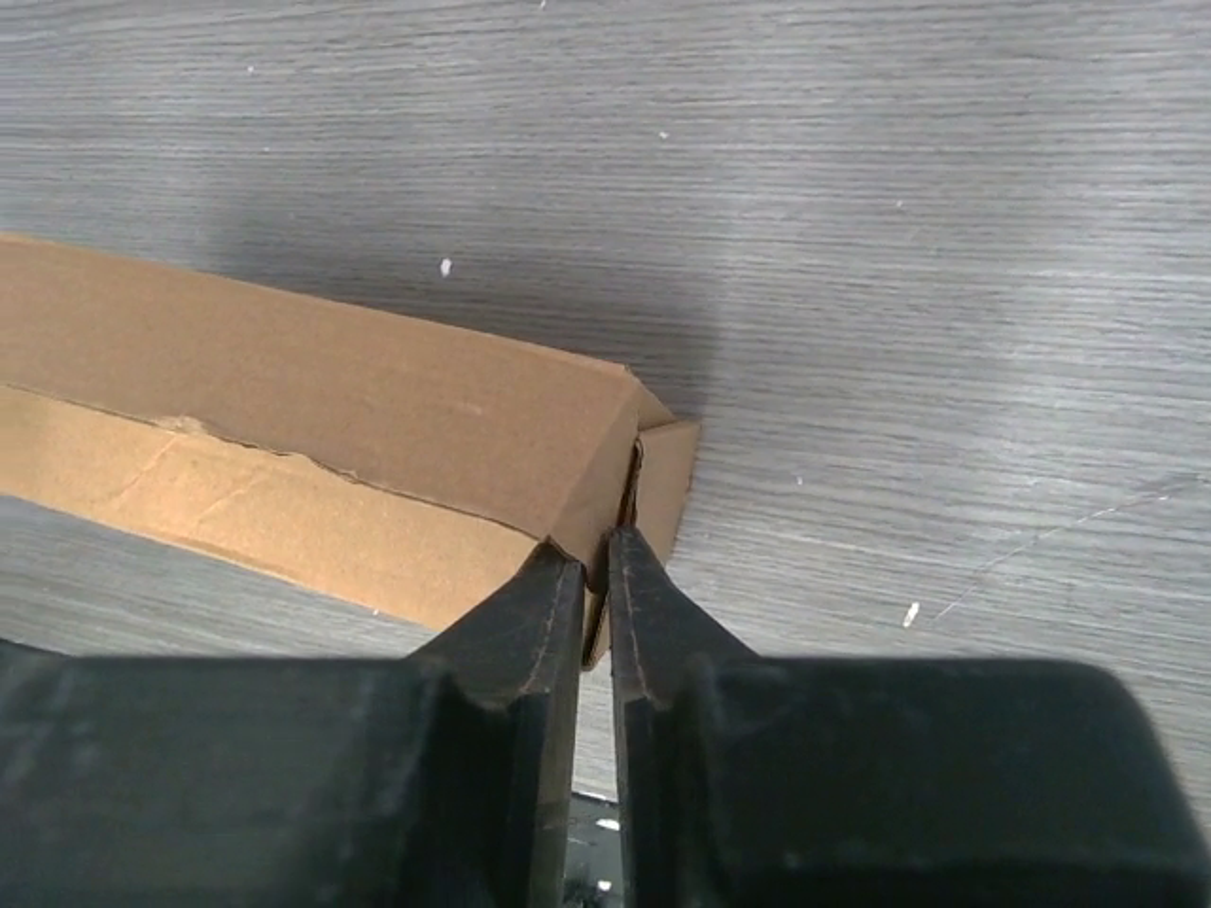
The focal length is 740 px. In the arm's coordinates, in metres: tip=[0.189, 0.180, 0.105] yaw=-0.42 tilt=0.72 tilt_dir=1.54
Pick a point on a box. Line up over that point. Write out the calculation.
Box: pixel (371, 458)
Spot straight below the gripper: (689, 453)
Gap right in the image ≈ -0.037 m
Gap up in the image ≈ 0.019 m
Image right, in the arm's axes = (cos(yaw), sin(yaw)) = (cos(-0.42), sin(-0.42)) = (0.913, -0.408)
Image up, in the arm's axes = (-sin(yaw), cos(yaw)) = (0.408, 0.913)
Move = gap right × image right + gap up × image up = -0.037 × (0.913, -0.408) + 0.019 × (0.408, 0.913) = (-0.026, 0.032) m
New position = tip + move = (0.189, 0.180) + (-0.026, 0.032) = (0.163, 0.212) m
Distance to move = √((-0.026)² + 0.032²) = 0.041 m
Lined up before moving (within 0.02 m)? 0.041 ≥ 0.02, so no
